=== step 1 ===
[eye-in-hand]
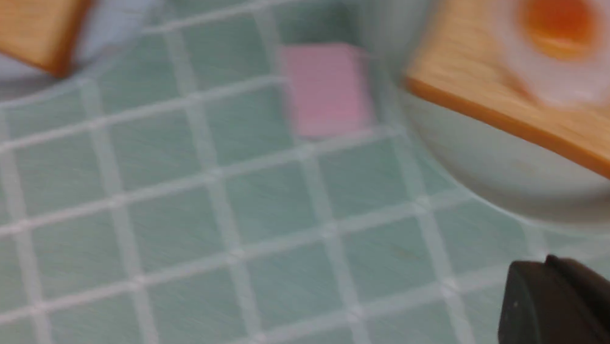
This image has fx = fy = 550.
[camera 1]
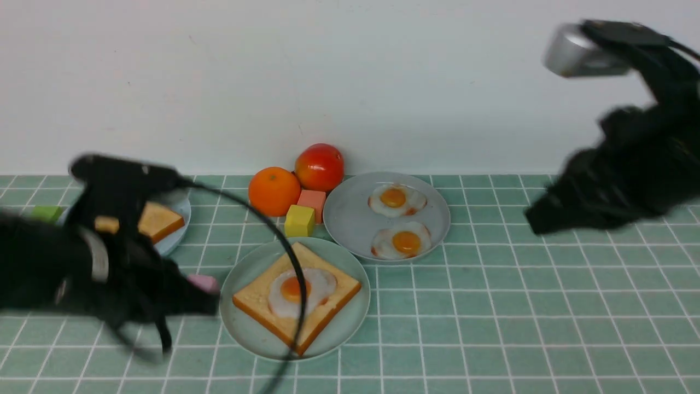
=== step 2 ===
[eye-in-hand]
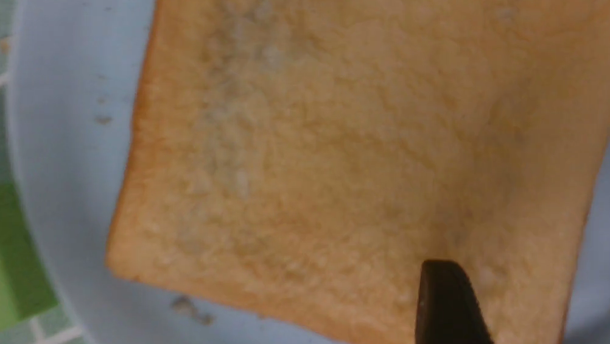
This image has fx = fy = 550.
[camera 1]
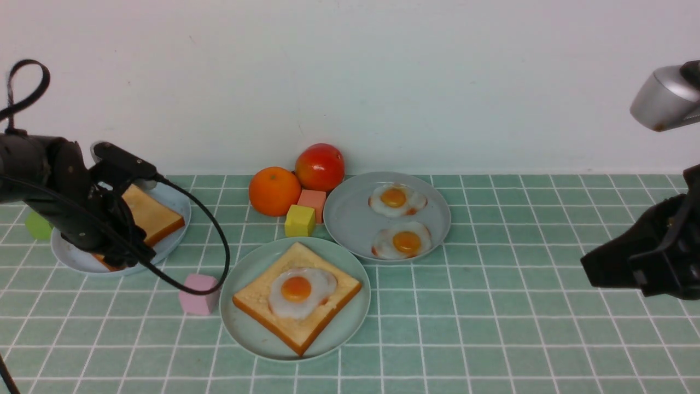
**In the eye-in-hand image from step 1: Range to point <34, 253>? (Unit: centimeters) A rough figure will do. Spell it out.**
Twenty-seven centimetres

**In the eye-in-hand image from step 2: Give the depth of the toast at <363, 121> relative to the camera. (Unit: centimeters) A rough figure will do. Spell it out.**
Thirteen centimetres

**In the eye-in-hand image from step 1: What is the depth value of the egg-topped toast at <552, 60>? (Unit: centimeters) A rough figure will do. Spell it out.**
Twenty-four centimetres

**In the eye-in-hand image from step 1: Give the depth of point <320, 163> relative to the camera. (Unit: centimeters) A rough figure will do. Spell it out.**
Twenty-eight centimetres

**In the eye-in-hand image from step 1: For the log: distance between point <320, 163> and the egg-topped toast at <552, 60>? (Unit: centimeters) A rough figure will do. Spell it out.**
Twelve centimetres

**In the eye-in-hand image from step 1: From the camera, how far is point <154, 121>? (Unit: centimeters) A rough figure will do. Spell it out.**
Twenty-eight centimetres

